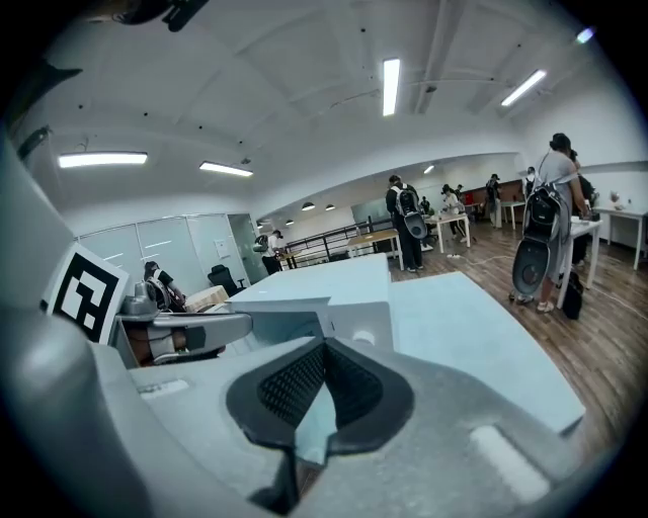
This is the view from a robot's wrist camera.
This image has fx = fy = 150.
In this photo, of point x=275, y=260 and point x=397, y=275, the more distant one is point x=275, y=260.
Seen from the camera, point x=319, y=167 lies at a depth of 3.57 meters.
The depth of point x=228, y=139 is 2.36 meters.
The distance from the camera to point x=263, y=179 is 4.04 meters.
The estimated depth of point x=253, y=196 from the camera is 4.28 meters.
Point x=391, y=165 lies at roughly 3.10 meters from the camera.
Point x=319, y=167 and point x=228, y=139 sit about 2.23 meters from each other.
